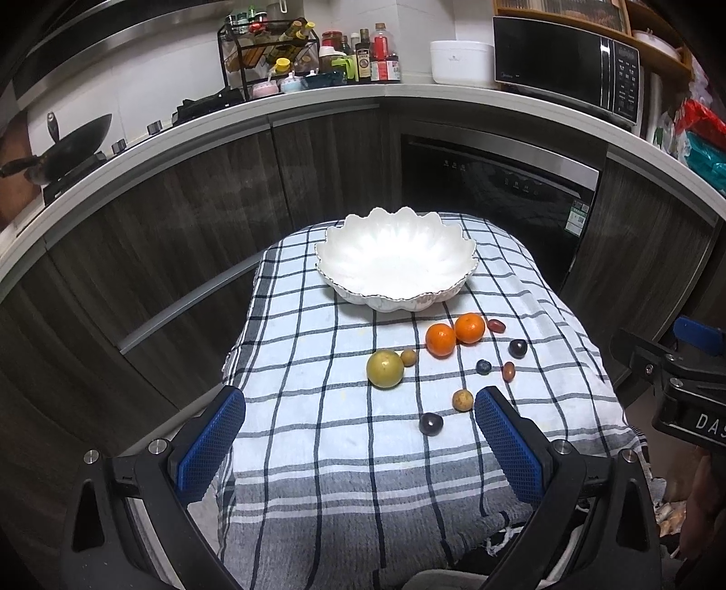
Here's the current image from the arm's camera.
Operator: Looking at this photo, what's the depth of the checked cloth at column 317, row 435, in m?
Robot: 0.306 m
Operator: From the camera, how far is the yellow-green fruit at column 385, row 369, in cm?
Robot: 33.1 cm
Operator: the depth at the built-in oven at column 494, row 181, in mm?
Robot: 616 mm
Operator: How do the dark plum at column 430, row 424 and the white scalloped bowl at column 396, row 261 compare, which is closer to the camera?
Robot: the dark plum
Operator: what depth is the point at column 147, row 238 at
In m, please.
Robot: 0.469 m
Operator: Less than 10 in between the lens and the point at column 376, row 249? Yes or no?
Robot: no
